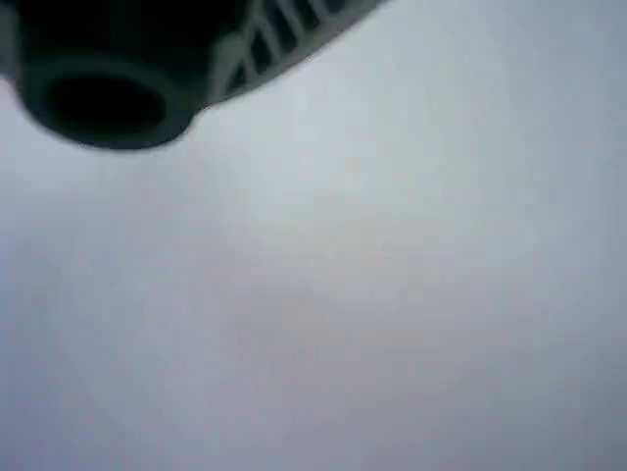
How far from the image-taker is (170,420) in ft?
0.636

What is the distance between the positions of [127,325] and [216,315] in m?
0.037

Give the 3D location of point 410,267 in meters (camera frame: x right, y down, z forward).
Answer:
(0.040, 0.015, 0.171)

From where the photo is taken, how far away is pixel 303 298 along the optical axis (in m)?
0.176

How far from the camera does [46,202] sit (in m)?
0.168

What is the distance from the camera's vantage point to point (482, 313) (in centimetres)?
17.6

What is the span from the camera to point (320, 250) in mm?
170

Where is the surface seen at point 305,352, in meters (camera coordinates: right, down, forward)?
(-0.001, 0.051, 0.183)

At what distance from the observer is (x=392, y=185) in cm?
16.2

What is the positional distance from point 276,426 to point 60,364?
0.312 ft

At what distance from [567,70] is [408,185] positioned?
0.064 meters

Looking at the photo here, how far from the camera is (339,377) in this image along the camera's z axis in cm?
18.6

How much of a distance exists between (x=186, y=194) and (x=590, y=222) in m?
0.149

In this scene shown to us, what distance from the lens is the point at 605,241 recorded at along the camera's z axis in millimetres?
166
